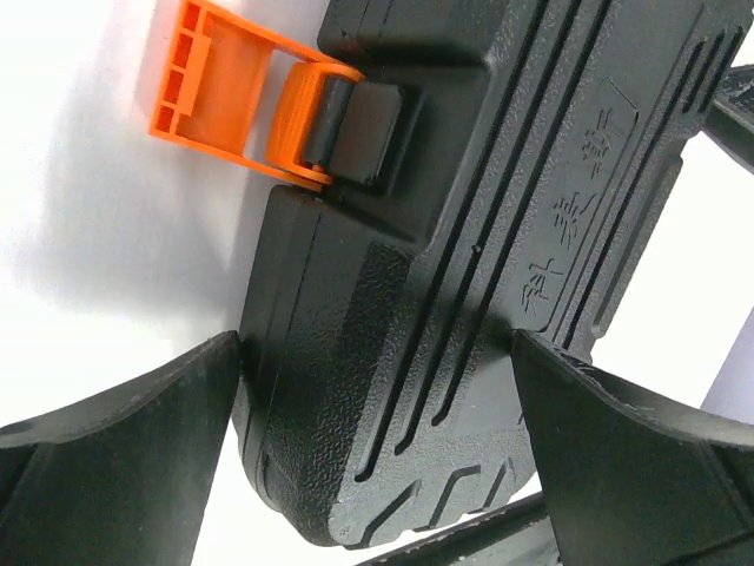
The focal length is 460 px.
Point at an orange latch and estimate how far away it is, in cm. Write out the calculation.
Position in the image: (225, 89)
Edges: (231, 162), (275, 33)
Size in the image = sqrt((275 - 231)**2 + (162 - 33)**2) = 136 px
Physical size ~ 3.6 cm
Depth = focal length * physical size / size in the image = 460 * 3.6 / 136 = 12.2 cm
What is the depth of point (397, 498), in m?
0.144
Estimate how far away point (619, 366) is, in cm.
41.3
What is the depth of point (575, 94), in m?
0.130
